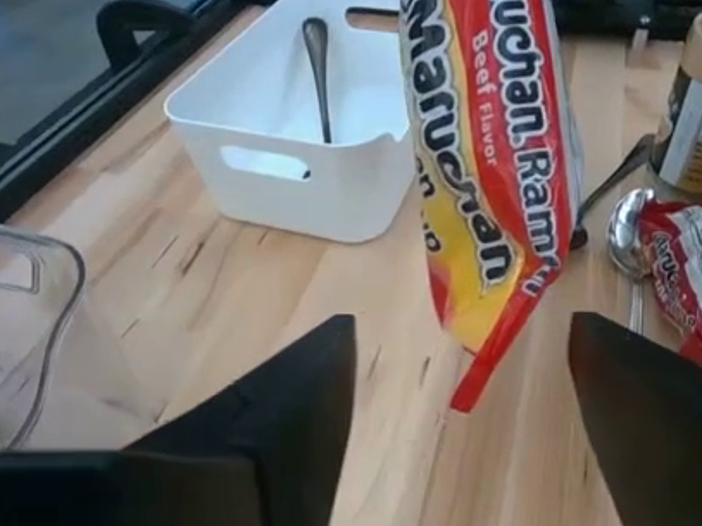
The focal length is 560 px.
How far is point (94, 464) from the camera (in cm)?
3.5
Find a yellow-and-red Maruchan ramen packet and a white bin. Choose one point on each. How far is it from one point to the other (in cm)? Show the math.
Yellow-and-red Maruchan ramen packet: pixel (495, 140), depth ≈ 13.8 cm
White bin: pixel (297, 183), depth ≈ 32.5 cm
Difference across the image ≈ 9.1 cm
Depth difference = 32.5 - 13.8 = 18.7 cm
Total distance = √(difference across the image² + depth difference²) = √(9.1² + 18.7²) = 20.8 cm
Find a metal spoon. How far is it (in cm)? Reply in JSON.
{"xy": [621, 238], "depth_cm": 33.2}
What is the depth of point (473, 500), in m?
0.24
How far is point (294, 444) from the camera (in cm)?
6.7
